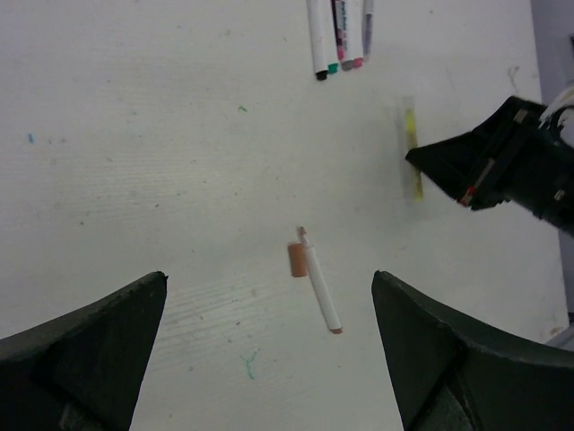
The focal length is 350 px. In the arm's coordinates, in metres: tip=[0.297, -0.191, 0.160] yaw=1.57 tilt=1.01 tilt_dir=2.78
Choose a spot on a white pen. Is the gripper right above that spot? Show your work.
White pen: pixel (319, 286)
Going straight down, the gripper lands at: (185, 260)
Error right in the image ≈ 0.128 m
Error up in the image ≈ -0.027 m
Image right, in the arm's axes = (cos(yaw), sin(yaw)) = (cos(1.57), sin(1.57)) = (0.001, 1.000)
Image up, in the arm's axes = (-sin(yaw), cos(yaw)) = (-1.000, 0.001)
Move = error right × image right + error up × image up = 0.128 × (0.001, 1.000) + (-0.027) × (-1.000, 0.001) = (0.027, 0.128) m
Target = tip + move = (0.297, -0.191) + (0.027, 0.128) = (0.324, -0.063) m
Length of the move = √(0.027² + 0.128²) = 0.131 m
Lined up (within 0.02 m)? 0.131 ≥ 0.02, so no
